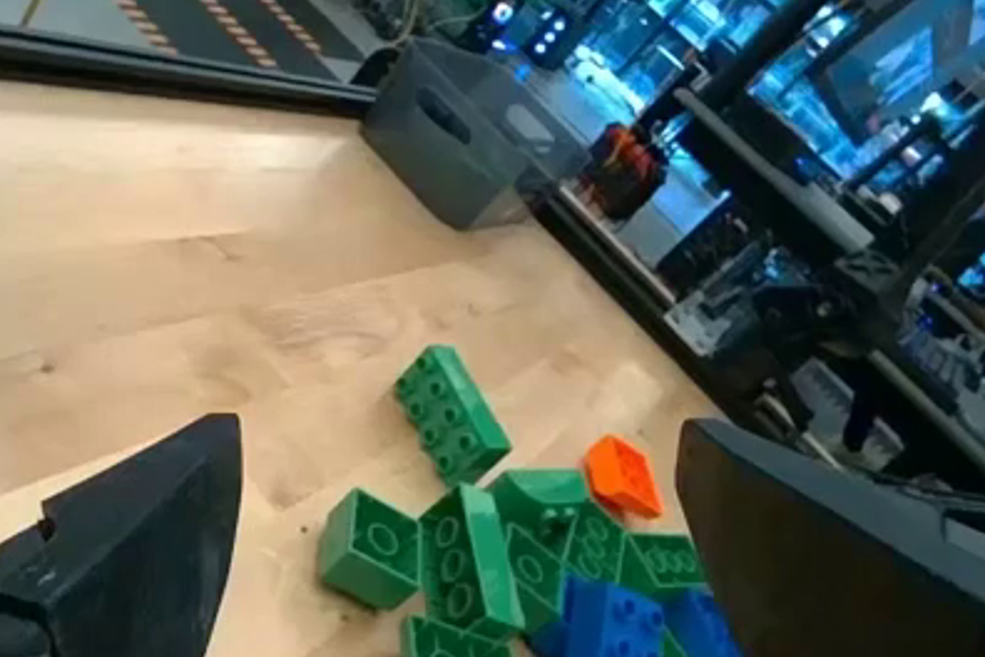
Query: From the blue block at pixel 615,620, is the orange block at pixel 615,464 down or up in the frame?
A: up
B: down
Result: A
Query: Is the blue block at pixel 615,620 closer to the camera or farther from it than the orange block at pixel 615,464?
A: closer
B: farther
Result: A
Query: Left or right: which lateral move takes the gripper away from the orange block at pixel 615,464?
A: right
B: left
Result: B
Query: From the camera's perspective, does the hand sit right or left of the blue block at pixel 615,620?
A: right
B: left
Result: B
